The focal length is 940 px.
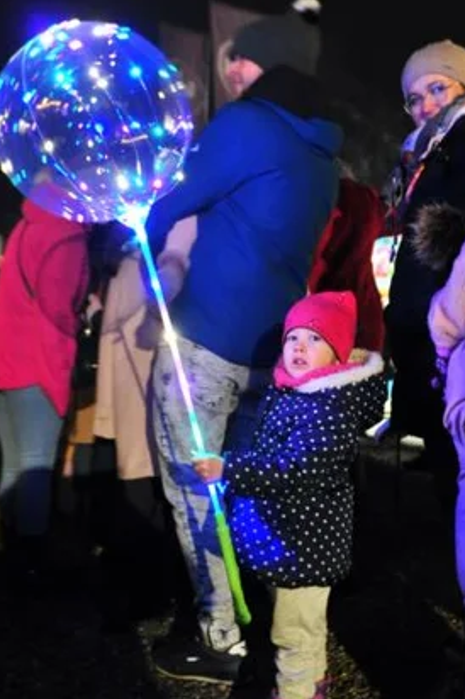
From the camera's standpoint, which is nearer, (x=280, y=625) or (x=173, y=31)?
(x=280, y=625)

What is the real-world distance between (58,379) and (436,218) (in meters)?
2.60

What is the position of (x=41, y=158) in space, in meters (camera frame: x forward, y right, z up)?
(3.79, -0.76, 0.76)

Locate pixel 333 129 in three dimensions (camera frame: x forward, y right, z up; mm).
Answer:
(3832, 414, 903)

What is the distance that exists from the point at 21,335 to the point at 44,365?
192mm

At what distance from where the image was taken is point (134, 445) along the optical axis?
4.80 m

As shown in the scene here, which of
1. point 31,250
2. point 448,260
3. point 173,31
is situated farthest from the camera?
point 173,31

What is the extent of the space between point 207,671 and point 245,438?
3.09ft

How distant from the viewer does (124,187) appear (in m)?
3.79

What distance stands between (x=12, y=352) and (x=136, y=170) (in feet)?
4.61

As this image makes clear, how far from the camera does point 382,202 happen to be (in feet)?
16.2

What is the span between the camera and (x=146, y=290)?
15.3 ft

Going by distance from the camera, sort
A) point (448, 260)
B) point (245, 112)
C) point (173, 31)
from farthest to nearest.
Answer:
1. point (173, 31)
2. point (245, 112)
3. point (448, 260)

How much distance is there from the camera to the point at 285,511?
3.19 meters

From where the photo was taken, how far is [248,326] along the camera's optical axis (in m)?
3.74

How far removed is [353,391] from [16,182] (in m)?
1.72

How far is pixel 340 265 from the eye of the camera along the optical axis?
15.1ft

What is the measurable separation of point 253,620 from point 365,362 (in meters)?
1.76

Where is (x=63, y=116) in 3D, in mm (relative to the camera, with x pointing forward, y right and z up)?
(3740, -662, 918)

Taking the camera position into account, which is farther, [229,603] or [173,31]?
[173,31]

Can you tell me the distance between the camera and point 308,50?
3.72 meters

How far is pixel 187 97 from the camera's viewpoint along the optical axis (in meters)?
4.10

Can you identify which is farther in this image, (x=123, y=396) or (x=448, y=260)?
(x=123, y=396)
